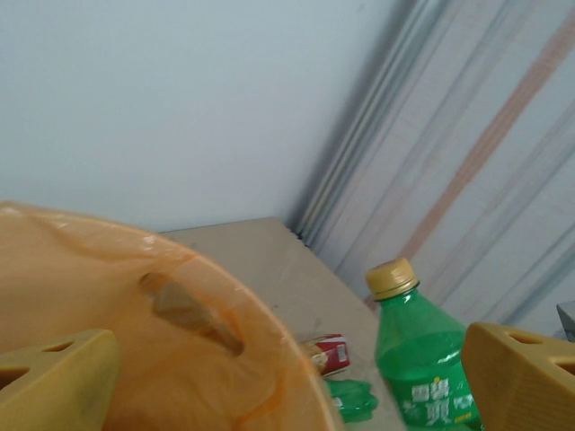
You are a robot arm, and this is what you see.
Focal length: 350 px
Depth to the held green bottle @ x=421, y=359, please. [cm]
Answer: Approx. 20.5 cm.
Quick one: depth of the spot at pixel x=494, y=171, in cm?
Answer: Approx. 65.7 cm.
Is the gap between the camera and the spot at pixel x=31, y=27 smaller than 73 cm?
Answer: Yes.
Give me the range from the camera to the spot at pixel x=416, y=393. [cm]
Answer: Approx. 20.3 cm.
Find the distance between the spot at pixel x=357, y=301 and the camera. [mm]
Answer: Approx. 786 mm.
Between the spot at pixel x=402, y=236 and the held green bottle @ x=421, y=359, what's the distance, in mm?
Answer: Approx. 615 mm.
